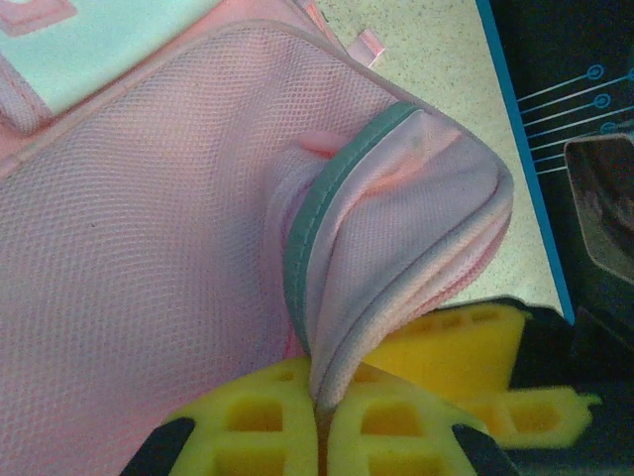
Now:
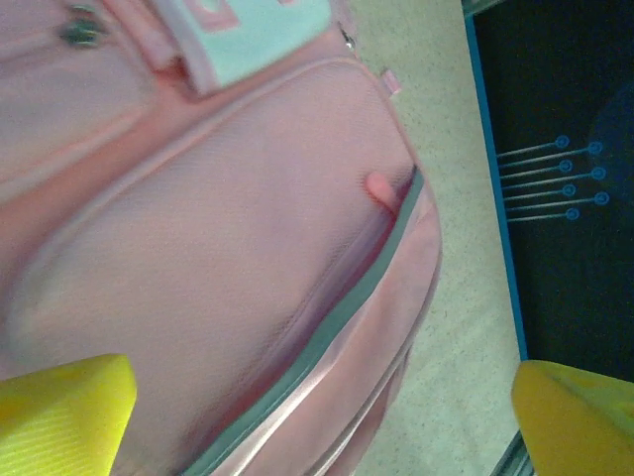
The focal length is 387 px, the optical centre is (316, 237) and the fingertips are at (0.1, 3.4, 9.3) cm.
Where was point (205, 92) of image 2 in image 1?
[34, 122]
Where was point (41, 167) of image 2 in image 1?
out of view
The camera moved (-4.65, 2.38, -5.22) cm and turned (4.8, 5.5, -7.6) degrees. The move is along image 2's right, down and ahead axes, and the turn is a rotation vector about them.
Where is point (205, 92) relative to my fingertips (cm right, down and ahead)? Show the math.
Same point in image 1: (34, 122)
Lens distortion: small
Without the rotation = (34, 122) rotated by (-4.8, -5.5, 7.6) degrees = (-2, 109)
Parallax in x = -2 - 205 = -207 px
Pixels from centre = -2 - 316 = -318 px
Depth = (focal length * move right - pixels from centre * move ahead) / parallax = (387 * (-4.65) - (-318) * (-5.22)) / (-207) = (-1799.55 - 1659.96) / (-207) = -3459.51 / (-207) = 16.7 cm
Right of the camera = (x - centre x) * depth / focal length = (205 - 316) * 16.7 / 387 = -4.8 cm
Down from the camera = (y - centre y) * depth / focal length = (92 - 237) * 16.7 / 387 = -6.3 cm
Offset = (right, down, depth) - fingertips = (-4.8, -6.3, 16.7) - (0.1, 3.4, 9.3) = (-4.9, -9.7, 7.4) cm
If I closed now, would that point be between the fingertips? no
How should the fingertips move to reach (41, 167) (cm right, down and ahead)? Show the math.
Same point in image 1: out of view, so can't triangulate
Depth ~ 11.5 cm
Right of the camera = (x - centre x) * depth / focal length = (41 - 316) * 11.5 / 387 = -8.2 cm
Down from the camera = (y - centre y) * depth / focal length = (167 - 237) * 11.5 / 387 = -2.1 cm
Offset = (right, down, depth) - fingertips = (-8.2, -2.1, 11.5) - (0.1, 3.4, 9.3) = (-8.3, -5.5, 2.2) cm
If I closed now, would that point be between the fingertips? no
